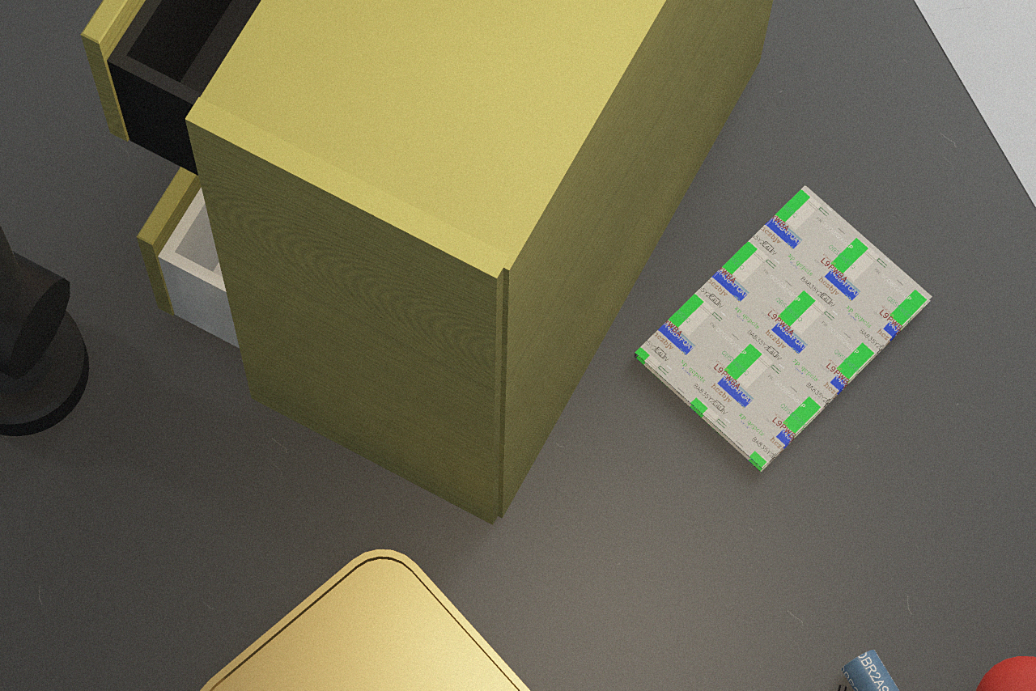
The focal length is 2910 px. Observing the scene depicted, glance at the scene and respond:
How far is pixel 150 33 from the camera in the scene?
5.400 feet

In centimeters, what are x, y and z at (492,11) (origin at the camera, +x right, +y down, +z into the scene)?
(-1.4, -18.3, 159.0)

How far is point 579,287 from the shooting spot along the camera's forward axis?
1.810 m

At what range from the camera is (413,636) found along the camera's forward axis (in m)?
1.966

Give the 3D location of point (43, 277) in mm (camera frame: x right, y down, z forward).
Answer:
(-305, -44, 1869)

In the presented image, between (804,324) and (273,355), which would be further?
(804,324)

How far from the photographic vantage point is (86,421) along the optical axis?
2.016 metres

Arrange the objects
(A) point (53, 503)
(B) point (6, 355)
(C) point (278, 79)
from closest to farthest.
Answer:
(C) point (278, 79) → (B) point (6, 355) → (A) point (53, 503)

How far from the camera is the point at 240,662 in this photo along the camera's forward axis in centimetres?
195.0

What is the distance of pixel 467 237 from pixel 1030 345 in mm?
633

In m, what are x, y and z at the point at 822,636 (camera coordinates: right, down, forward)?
(0.207, 0.197, 1.972)

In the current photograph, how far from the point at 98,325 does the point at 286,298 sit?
31.2 cm

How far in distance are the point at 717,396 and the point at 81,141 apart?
0.492m

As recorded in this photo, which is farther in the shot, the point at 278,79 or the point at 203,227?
the point at 203,227

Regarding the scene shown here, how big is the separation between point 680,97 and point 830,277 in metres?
0.276

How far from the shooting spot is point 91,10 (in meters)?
2.119

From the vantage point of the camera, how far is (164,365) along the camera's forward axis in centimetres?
203.0

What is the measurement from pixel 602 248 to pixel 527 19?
0.267 metres

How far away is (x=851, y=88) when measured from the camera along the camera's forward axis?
82.92 inches

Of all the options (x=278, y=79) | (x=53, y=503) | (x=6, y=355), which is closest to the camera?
(x=278, y=79)

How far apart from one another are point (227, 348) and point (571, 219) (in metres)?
0.455

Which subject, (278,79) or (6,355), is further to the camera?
(6,355)

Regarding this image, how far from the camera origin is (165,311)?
2023mm
